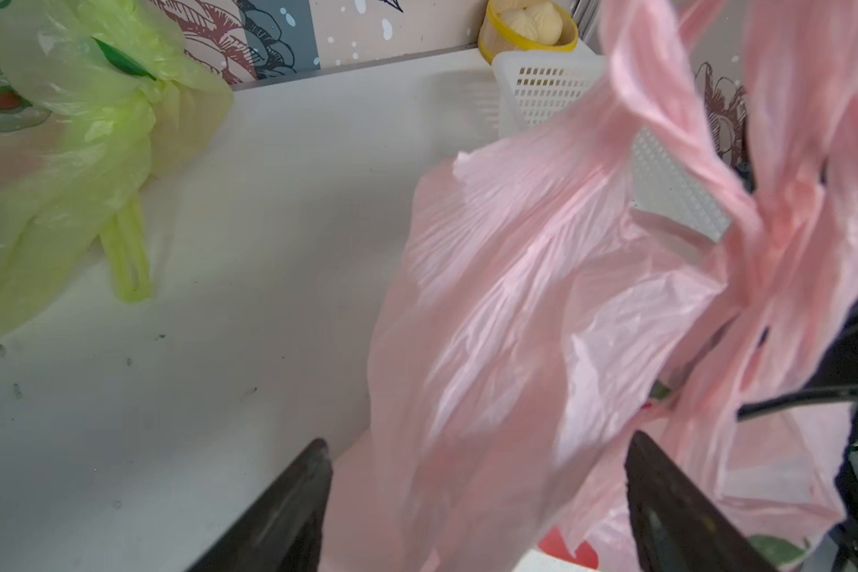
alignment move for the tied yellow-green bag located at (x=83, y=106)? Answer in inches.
9.2 inches to the left and 2.2 inches up, roughly.
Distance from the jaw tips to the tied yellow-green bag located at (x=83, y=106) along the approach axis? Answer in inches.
The tied yellow-green bag located at (x=83, y=106): 6.7 inches.
